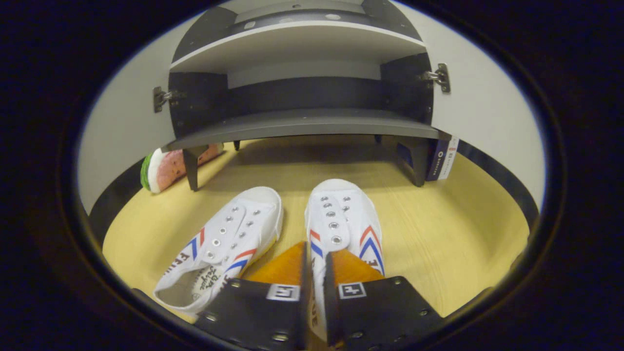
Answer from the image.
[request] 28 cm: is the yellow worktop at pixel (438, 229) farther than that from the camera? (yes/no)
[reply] No
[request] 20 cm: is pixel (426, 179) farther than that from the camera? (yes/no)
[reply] Yes
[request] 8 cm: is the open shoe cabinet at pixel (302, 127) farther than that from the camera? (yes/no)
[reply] Yes
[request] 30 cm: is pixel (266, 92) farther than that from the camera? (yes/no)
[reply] Yes
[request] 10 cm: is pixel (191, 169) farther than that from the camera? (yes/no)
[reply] Yes
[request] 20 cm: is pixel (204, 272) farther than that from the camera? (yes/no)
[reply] No
